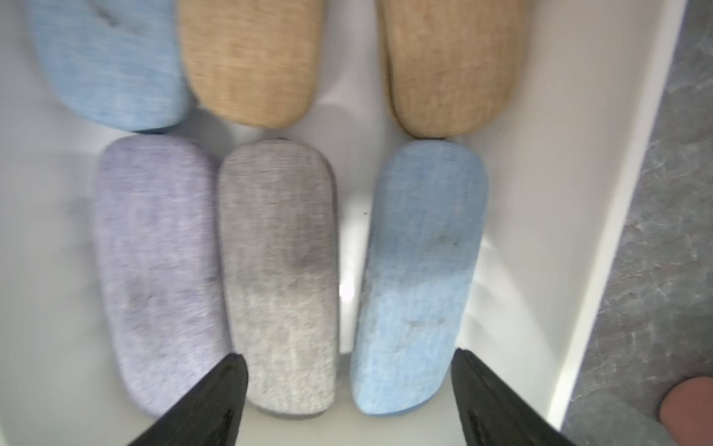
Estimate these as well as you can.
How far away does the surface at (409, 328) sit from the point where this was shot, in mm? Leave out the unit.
134

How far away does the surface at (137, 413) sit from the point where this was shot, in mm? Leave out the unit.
146

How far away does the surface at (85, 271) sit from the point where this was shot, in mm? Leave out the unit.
130

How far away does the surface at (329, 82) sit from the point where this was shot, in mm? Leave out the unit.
137

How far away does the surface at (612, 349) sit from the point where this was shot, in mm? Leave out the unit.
189

